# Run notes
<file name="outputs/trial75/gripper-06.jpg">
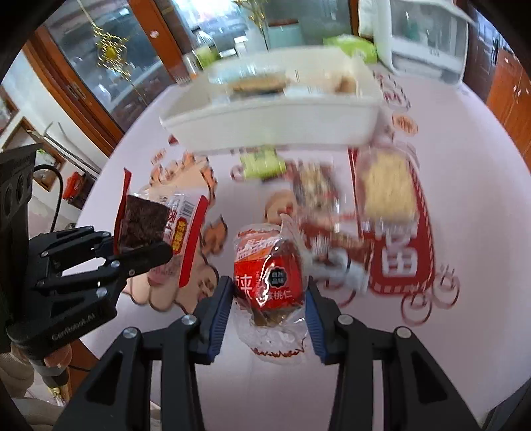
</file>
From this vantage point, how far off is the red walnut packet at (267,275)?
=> 10.0 centimeters
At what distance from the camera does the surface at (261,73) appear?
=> 26.0 centimeters
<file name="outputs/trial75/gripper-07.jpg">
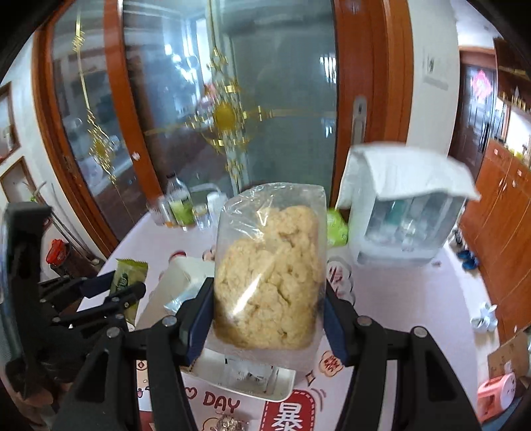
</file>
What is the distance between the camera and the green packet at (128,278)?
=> 17.0 centimeters
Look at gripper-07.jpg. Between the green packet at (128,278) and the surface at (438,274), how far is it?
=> 68.8 centimeters
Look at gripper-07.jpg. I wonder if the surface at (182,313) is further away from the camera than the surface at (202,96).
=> No
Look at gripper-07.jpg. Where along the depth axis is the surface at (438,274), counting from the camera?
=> 41.7 centimeters
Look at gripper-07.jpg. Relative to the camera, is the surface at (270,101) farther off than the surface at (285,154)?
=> No
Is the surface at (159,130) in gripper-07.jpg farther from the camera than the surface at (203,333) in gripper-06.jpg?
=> Yes
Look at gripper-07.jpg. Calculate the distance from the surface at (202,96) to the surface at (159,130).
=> 19.3 centimeters
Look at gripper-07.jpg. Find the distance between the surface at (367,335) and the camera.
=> 6.6 centimeters
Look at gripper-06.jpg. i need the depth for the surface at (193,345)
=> 6.6 centimeters
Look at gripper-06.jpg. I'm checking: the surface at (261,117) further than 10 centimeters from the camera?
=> Yes
